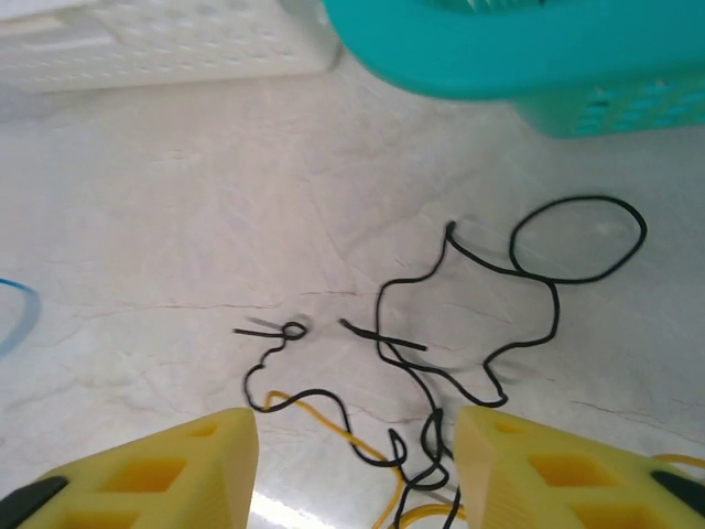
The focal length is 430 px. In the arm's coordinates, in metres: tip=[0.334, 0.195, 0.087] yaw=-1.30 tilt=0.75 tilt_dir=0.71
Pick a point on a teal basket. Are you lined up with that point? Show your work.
Teal basket: pixel (584, 66)
Where the gripper would land if lowered vertically: (428, 398)
Offset right in the image ≈ 0.046 m
Offset up in the image ≈ 0.054 m
Image right, in the arm's axes = (cos(yaw), sin(yaw)) = (cos(-1.30), sin(-1.30)) = (0.267, -0.964)
Image up, in the arm's axes = (-sin(yaw), cos(yaw)) = (0.964, 0.267)
Move = offset right * image right + offset up * image up = 0.046 * (0.267, -0.964) + 0.054 * (0.964, 0.267) = (0.064, -0.030) m
Goal = tip + move = (0.334, 0.195) + (0.064, -0.030) = (0.398, 0.165) m
Length of the move = sqrt(0.064^2 + (-0.030)^2) = 0.071 m
Lined up (within 0.02 m)? 0.071 >= 0.02, so no
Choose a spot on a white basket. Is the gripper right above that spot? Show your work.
White basket: pixel (60, 44)
Where the gripper would land if lowered vertically: (428, 398)
Offset right in the image ≈ -0.153 m
Offset up in the image ≈ 0.158 m
Image right, in the arm's axes = (cos(yaw), sin(yaw)) = (cos(-1.30), sin(-1.30)) = (0.267, -0.964)
Image up, in the arm's axes = (-sin(yaw), cos(yaw)) = (0.964, 0.267)
Move = offset right * image right + offset up * image up = -0.153 * (0.267, -0.964) + 0.158 * (0.964, 0.267) = (0.111, 0.190) m
Goal = tip + move = (0.334, 0.195) + (0.111, 0.190) = (0.445, 0.385) m
Length of the move = sqrt(0.111^2 + 0.190^2) = 0.220 m
Lined up (within 0.02 m)? 0.220 >= 0.02, so no
